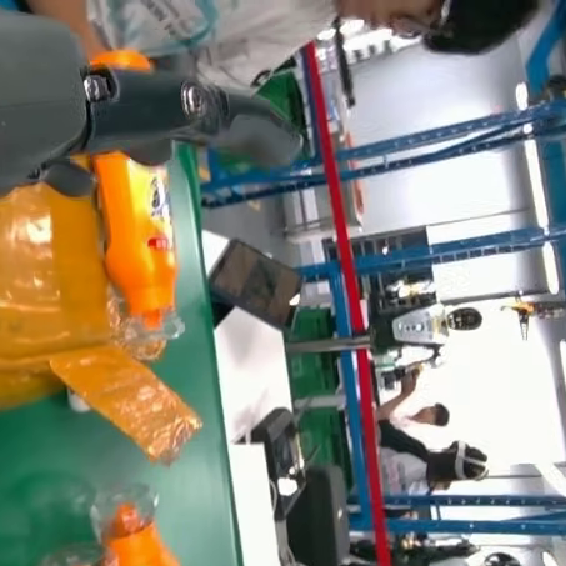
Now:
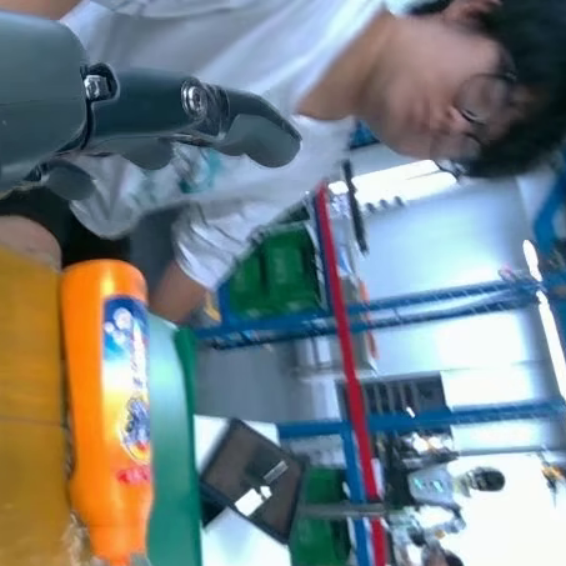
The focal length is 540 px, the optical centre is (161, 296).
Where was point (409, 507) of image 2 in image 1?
[392, 349]
